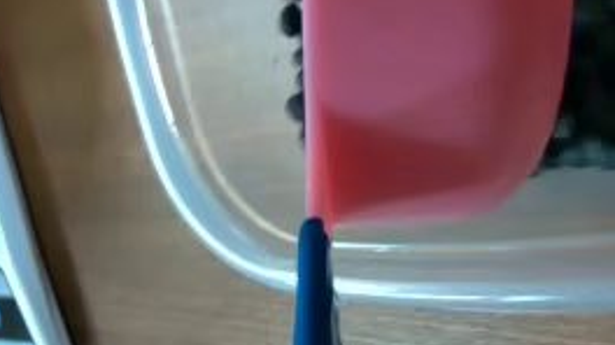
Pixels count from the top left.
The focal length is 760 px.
Which one is more in the foreground, pixel <33, 271> or pixel <567, 318>?
=> pixel <567, 318>
So how far away from us is pixel <599, 157> in this picture?
=> approximately 6.1 inches
From the camera's point of view, is pixel <248, 217> more than 4 inches away?
=> yes
